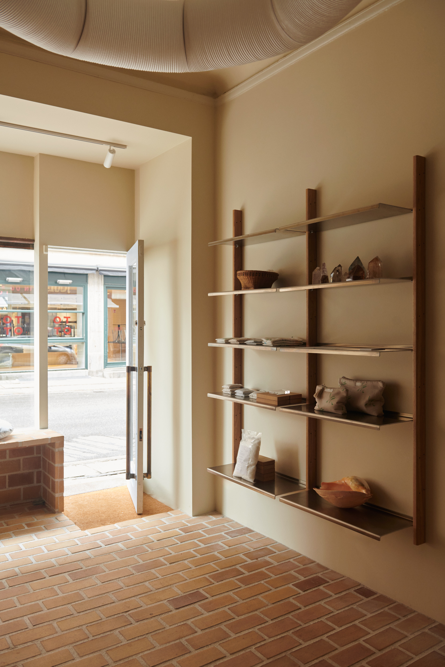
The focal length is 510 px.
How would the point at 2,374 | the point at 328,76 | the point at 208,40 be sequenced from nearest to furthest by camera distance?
the point at 208,40 < the point at 328,76 < the point at 2,374

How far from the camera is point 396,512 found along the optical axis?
2553mm

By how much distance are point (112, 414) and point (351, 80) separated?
21.7 feet

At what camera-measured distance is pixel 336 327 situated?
288cm

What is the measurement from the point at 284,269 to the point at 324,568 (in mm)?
1816

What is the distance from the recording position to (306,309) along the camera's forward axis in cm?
299

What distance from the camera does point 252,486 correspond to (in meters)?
3.10

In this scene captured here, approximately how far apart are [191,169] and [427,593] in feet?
10.1

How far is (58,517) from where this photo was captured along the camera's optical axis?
377cm

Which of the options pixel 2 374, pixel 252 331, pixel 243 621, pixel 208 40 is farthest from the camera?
pixel 2 374

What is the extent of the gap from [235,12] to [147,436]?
9.63 feet

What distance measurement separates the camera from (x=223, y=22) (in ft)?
6.60

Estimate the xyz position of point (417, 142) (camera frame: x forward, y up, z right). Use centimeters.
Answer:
(244, 92, 94)

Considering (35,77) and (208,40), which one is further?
(35,77)

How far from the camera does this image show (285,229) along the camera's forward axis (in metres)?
2.91

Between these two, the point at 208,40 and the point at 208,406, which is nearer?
the point at 208,40

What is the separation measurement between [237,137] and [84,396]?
21.3 ft

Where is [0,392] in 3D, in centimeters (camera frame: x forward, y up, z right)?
(421, -49, -184)

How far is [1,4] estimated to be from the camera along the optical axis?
70.9 inches

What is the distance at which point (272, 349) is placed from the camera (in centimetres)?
296

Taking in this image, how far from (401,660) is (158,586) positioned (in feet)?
4.14

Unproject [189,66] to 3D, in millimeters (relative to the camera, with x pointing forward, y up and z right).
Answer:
(2189, 1151, -140)

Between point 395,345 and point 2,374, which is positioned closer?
point 395,345
